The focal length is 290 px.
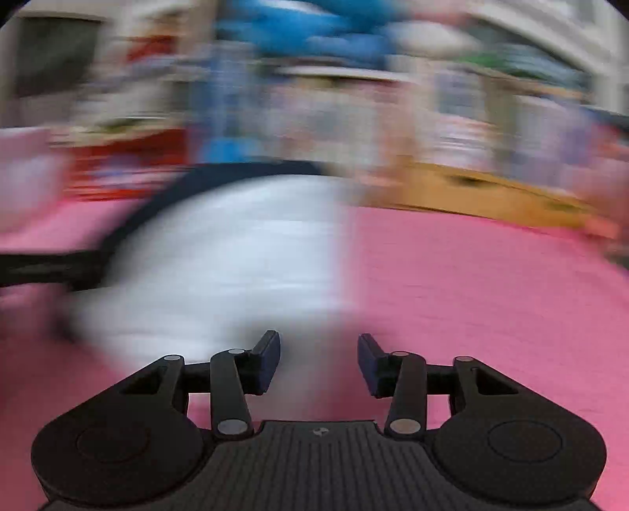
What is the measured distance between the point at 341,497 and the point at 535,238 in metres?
0.581

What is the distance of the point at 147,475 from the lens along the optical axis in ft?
0.120

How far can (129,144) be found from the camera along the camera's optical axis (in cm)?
44.6

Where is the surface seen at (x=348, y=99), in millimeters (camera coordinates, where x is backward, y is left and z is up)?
(-460, -48, 306)

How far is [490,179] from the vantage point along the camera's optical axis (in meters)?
0.456

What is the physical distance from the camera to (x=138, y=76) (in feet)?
1.207

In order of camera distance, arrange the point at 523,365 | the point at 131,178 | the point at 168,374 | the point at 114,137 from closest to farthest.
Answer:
the point at 168,374, the point at 523,365, the point at 114,137, the point at 131,178

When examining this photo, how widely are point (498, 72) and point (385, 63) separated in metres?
0.243

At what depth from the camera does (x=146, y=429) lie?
4.9 cm

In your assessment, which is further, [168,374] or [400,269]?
[400,269]

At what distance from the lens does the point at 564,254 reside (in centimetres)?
40.2

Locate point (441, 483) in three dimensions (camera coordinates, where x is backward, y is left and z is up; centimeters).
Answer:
(-3.8, -2.1, -3.6)

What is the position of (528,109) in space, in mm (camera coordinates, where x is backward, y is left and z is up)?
(-408, -408, 321)

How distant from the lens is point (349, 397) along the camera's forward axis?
0.156 m

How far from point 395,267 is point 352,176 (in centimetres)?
27.8

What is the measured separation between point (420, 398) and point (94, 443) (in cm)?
7.7

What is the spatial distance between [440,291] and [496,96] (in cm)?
46.2

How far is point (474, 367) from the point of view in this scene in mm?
82

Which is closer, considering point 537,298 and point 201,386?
point 201,386

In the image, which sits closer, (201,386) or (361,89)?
(201,386)

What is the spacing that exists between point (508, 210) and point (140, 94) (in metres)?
0.683

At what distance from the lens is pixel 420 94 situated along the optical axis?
0.456 meters

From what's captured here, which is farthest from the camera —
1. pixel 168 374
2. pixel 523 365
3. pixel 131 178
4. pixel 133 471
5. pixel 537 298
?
pixel 131 178
